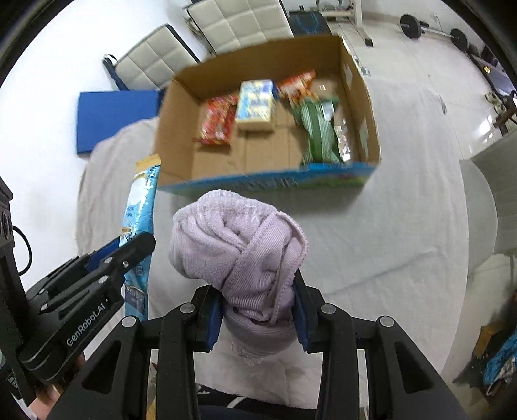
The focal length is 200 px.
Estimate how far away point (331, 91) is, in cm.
30.5
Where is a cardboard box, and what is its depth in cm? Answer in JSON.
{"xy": [259, 161], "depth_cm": 34.3}
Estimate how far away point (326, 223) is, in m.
0.299
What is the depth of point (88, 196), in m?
0.538
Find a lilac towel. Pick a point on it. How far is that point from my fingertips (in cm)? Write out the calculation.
Where the fingertips would meet: at (259, 274), depth ~ 12.9 cm
Lilac towel: at (232, 241), depth ~ 8.1 cm
Forward = object depth - fingertip depth = 8.1 - 12.9 = -4.8 cm
Right of the fingertips ~ -1.1 cm
Down from the fingertips ~ -2.7 cm
Straight-line distance = sqrt(forward**2 + right**2 + down**2) = sqrt((-4.8)**2 + (-1.1)**2 + (-2.7)**2) = 5.6 cm
